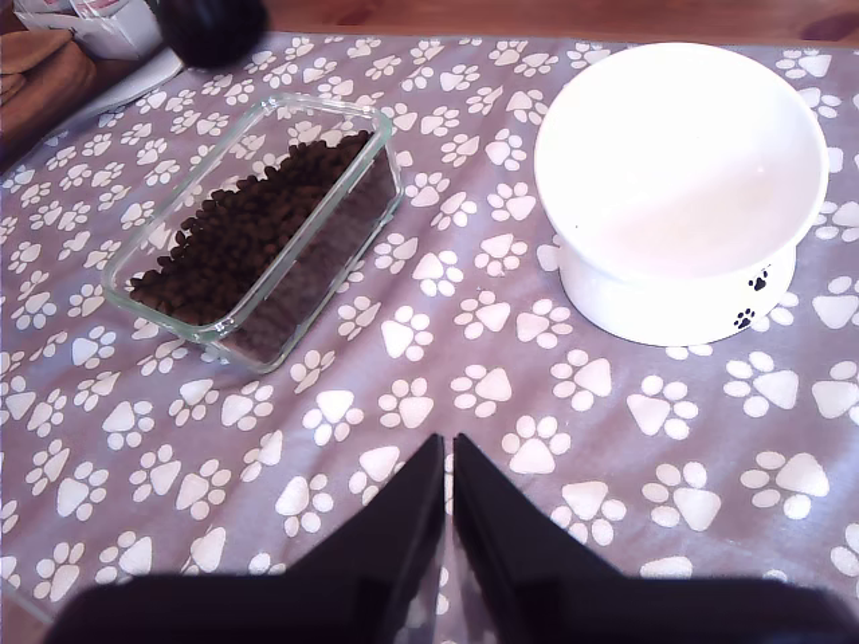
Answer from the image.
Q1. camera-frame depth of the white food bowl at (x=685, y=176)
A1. 31.4cm

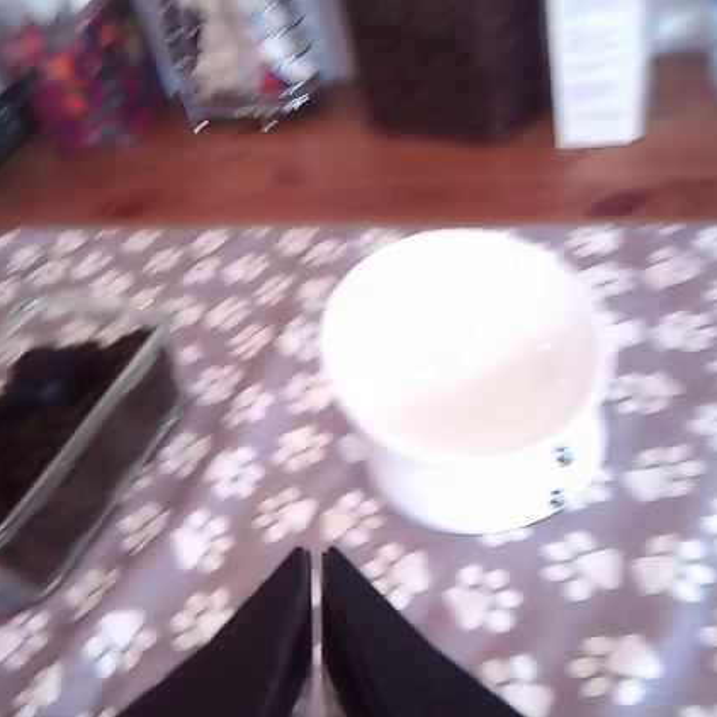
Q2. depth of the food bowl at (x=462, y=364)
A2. 38.6cm

